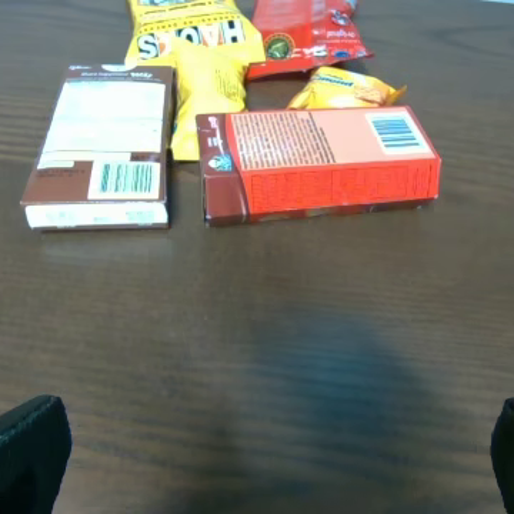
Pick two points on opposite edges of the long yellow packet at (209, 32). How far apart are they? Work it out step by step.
Real span ≈ 10.2 cm
Edges: (133, 32), (259, 32)
Span in pixels = 259 − 133 = 126 px
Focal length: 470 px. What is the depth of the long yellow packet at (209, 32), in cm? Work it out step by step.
Distance from the camera = focal length × real span ÷ span in pixels = 470 × 10.2 ÷ 126 = 38.0 cm
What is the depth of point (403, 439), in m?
0.210
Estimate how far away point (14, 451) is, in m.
0.077
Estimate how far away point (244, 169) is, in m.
0.252
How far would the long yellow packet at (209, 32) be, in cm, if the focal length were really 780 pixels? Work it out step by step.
Distance from the camera = focal length × real span ÷ span in pixels = 780 × 10.2 ÷ 126 = 63.1 cm
